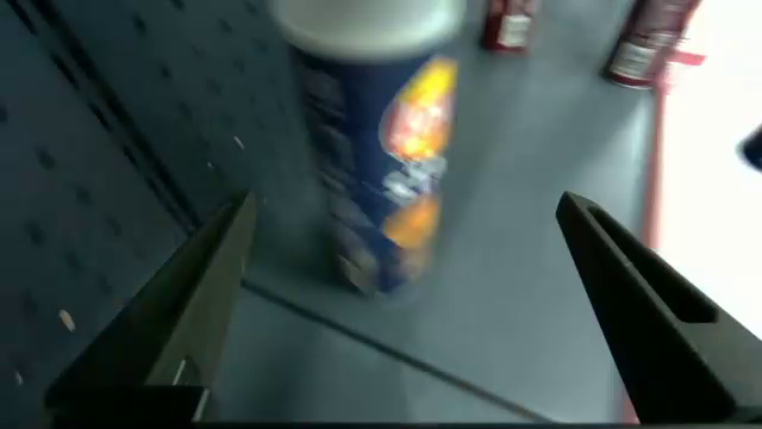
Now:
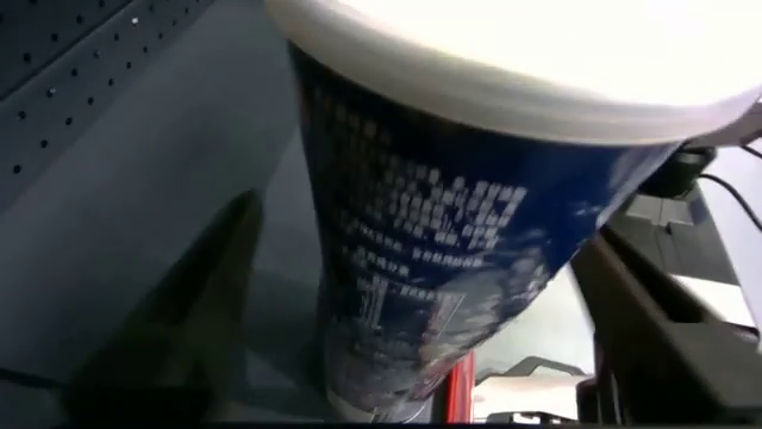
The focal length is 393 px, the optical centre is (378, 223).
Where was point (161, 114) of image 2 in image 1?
hidden
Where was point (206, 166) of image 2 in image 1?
hidden
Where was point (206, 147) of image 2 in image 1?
hidden
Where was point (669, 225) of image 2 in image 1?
out of view
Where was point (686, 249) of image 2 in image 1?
out of view
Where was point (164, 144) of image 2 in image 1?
hidden
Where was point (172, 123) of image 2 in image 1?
hidden
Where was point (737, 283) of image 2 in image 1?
out of view
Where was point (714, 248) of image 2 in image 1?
out of view
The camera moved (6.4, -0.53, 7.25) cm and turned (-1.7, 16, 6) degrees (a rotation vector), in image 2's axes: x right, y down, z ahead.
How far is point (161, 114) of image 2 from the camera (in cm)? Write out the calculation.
Match in image 1: hidden, so can't triangulate
Depth ≈ 32.5 cm
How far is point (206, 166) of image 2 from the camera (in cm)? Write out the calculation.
Match in image 1: hidden, so can't triangulate
Depth ≈ 29.6 cm
